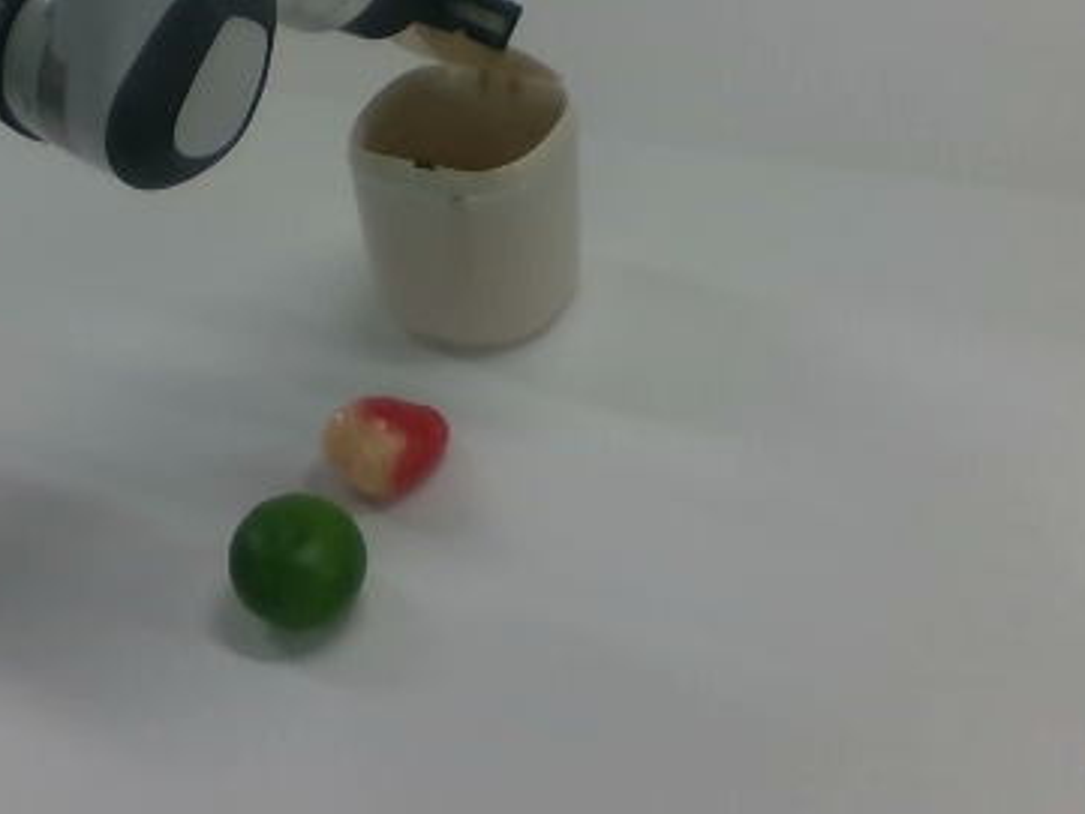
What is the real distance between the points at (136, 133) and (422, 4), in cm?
20.4
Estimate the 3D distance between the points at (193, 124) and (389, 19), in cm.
15.9
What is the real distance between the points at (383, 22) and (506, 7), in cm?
7.3
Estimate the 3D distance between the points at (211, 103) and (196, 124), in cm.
1.2
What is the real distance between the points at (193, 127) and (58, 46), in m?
0.07
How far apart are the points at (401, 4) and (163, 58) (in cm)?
17.5
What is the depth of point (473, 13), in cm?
97.6
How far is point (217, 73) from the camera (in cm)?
82.7
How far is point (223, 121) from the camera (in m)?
0.85
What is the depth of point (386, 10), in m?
0.94
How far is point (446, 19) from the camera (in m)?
0.97
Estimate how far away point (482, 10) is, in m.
0.98
